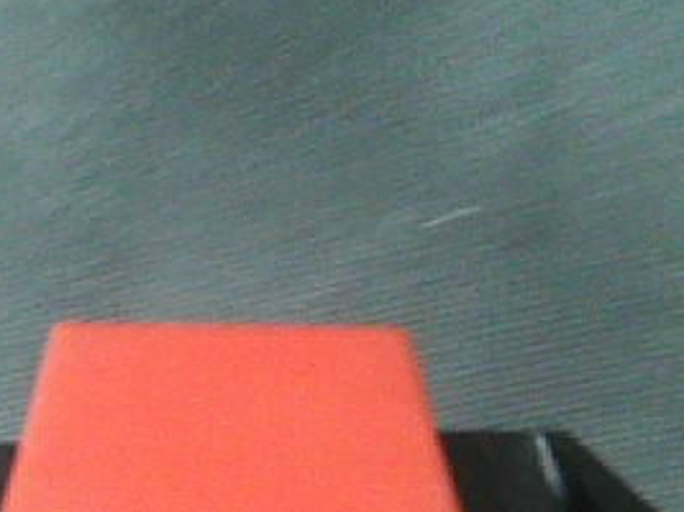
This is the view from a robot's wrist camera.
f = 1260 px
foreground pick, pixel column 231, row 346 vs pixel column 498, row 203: Pixel column 231, row 346
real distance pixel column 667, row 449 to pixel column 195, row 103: 95mm
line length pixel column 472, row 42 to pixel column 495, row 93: 9mm
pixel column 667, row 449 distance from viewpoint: 213mm
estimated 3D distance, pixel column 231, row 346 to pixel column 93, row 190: 112mm
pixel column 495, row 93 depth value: 212mm
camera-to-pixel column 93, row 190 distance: 216mm
